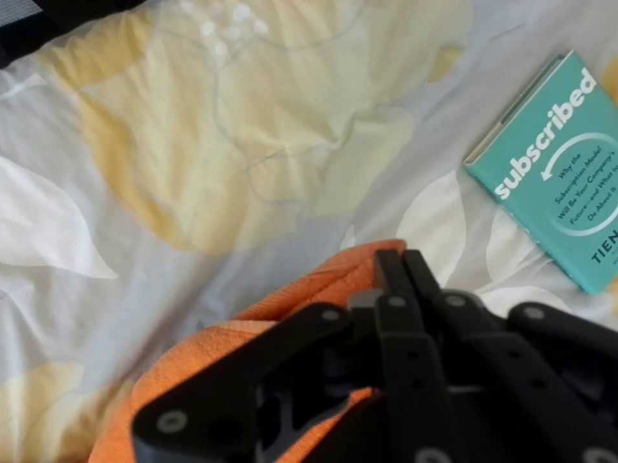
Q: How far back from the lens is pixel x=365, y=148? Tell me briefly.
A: 485 mm, roughly.
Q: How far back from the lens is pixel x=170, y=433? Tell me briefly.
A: 83 mm, roughly.
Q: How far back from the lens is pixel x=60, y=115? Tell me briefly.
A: 419 mm, roughly.
